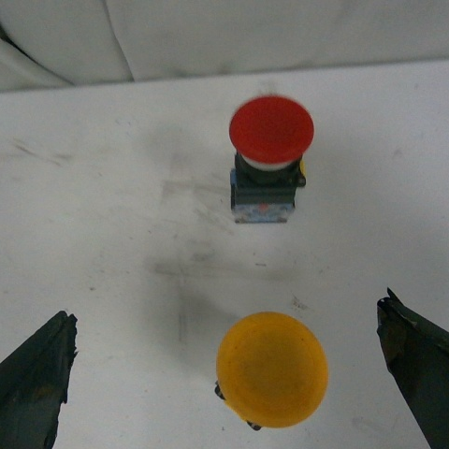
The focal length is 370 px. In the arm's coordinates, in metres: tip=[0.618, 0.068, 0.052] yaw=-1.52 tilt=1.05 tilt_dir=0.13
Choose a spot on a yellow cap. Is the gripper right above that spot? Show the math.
Yellow cap: at (272, 369)
Where the gripper would land: (215, 345)
Offset right in the image ≈ 0.020 m
Offset up in the image ≈ -0.009 m
Image right, in the arm's axes = (cos(yaw), sin(yaw)) = (cos(-1.52), sin(-1.52)) = (0.051, -0.999)
Image up, in the arm's axes = (-sin(yaw), cos(yaw)) = (0.999, 0.051)
Move = offset right · image right + offset up · image up = 0.020 · (0.051, -0.999) + (-0.009) · (0.999, 0.051) = (-0.008, -0.020) m
Target = tip + move = (0.618, 0.068) + (-0.008, -0.020) = (0.610, 0.048) m
Length of the move = √((-0.008)² + (-0.020)²) = 0.022 m
Lined up (within 0.02 m)? 0.022 ≥ 0.02, so no
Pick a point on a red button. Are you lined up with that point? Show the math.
Red button: at (269, 154)
Where the gripper would land: (215, 345)
Offset right in the image ≈ 0.027 m
Offset up in the image ≈ 0.080 m
Image right, in the arm's axes = (cos(yaw), sin(yaw)) = (cos(-1.52), sin(-1.52)) = (0.051, -0.999)
Image up, in the arm's axes = (-sin(yaw), cos(yaw)) = (0.999, 0.051)
Move = offset right · image right + offset up · image up = 0.027 · (0.051, -0.999) + 0.080 · (0.999, 0.051) = (0.081, -0.023) m
Target = tip + move = (0.618, 0.068) + (0.081, -0.023) = (0.699, 0.045) m
Length of the move = √(0.081² + (-0.023)²) = 0.084 m
Lined up (within 0.02 m)? 0.084 ≥ 0.02, so no
